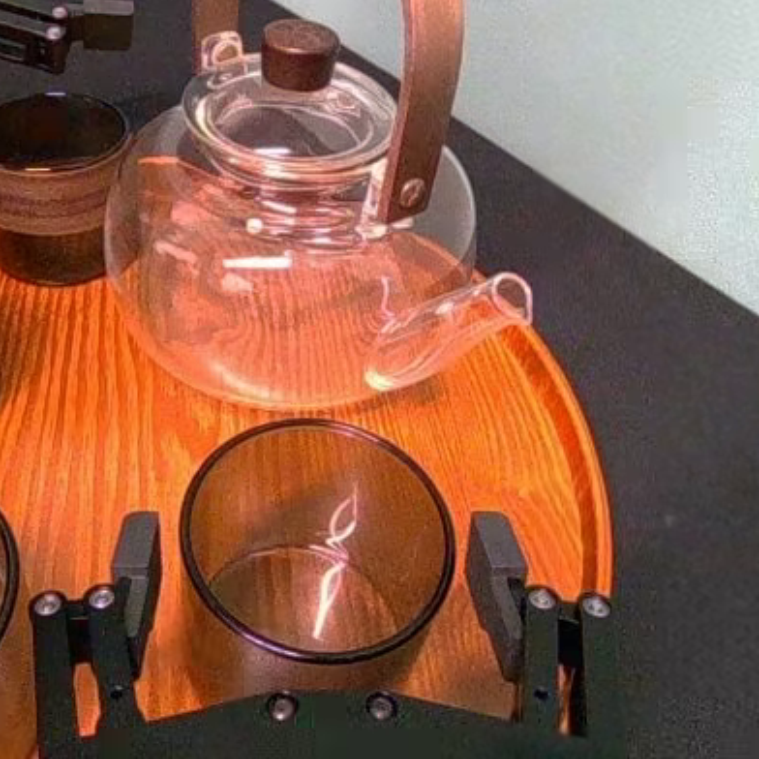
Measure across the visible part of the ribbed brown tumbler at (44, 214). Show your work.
True size ~ 8.7 cm
Endpoints: (44, 93), (44, 283)
Apparent size = 283 - 93 = 190 px
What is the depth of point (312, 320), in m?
0.253
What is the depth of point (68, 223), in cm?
31.2
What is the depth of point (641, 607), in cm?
23.8
